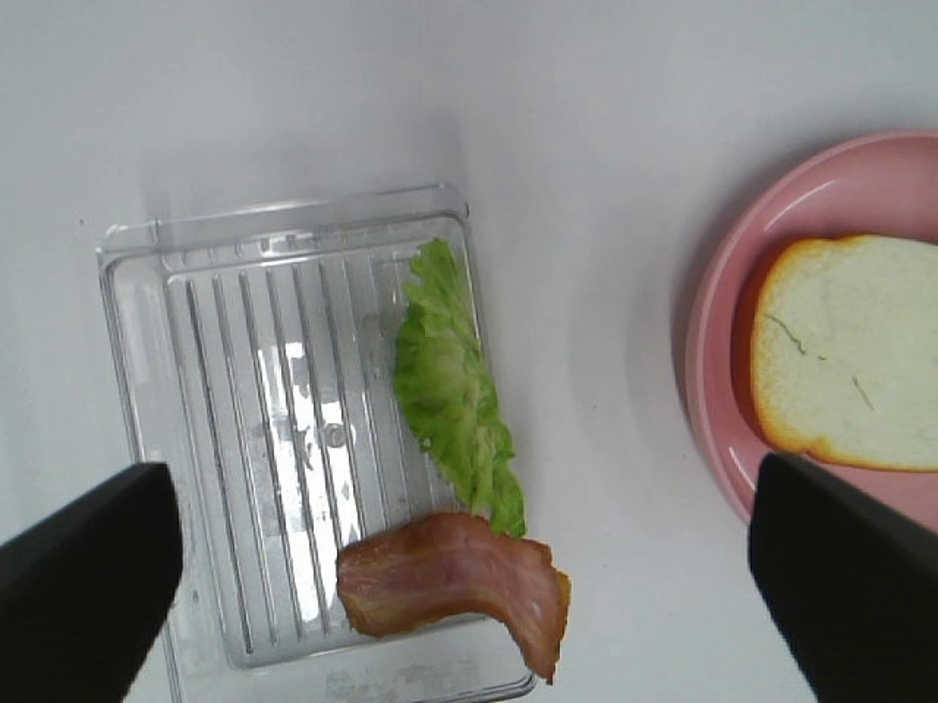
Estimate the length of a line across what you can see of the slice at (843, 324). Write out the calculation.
Real size: about 9.6 cm
Edges: (843, 237), (843, 463)
Size in the image = 463 - 237 = 226 px
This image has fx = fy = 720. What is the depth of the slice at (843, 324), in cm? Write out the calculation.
Distance = focal length * real size / size in the image = 720 * 9.6 / 226 = 30.6 cm
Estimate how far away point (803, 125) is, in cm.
33.5
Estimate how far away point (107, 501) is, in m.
0.10
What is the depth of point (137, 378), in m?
0.30
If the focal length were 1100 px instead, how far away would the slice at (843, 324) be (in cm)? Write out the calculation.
Distance = focal length * real size / size in the image = 1100 * 9.6 / 226 = 46.7 cm
